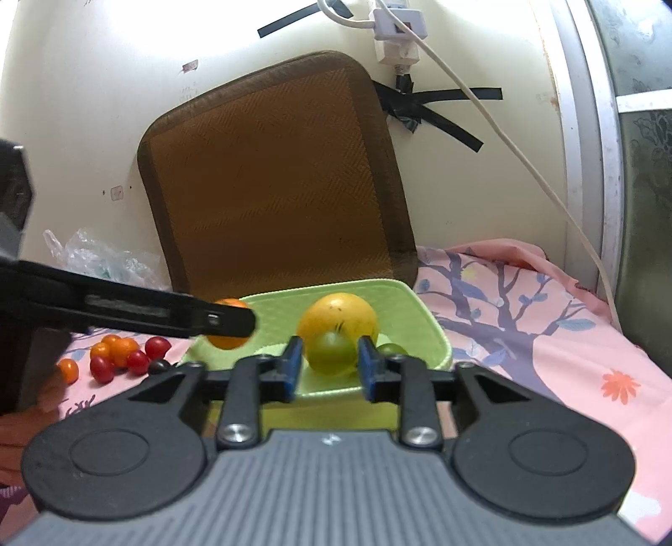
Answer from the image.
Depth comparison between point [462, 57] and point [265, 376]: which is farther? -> point [462, 57]
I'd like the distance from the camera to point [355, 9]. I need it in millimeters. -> 330 mm
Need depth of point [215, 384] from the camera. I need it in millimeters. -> 85 mm
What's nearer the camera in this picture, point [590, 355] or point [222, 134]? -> point [590, 355]
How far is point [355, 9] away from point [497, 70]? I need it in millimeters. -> 219 mm
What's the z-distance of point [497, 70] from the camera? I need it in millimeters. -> 333 mm
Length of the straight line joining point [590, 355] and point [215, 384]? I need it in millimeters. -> 263 mm
